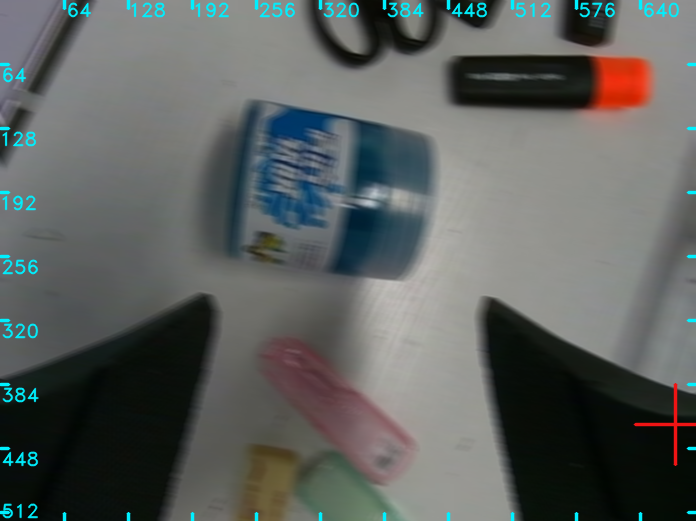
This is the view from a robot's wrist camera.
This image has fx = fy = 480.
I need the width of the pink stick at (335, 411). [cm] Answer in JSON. {"result_cm": 2.3}
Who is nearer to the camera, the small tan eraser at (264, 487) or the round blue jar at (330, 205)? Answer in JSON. {"result": "round blue jar"}
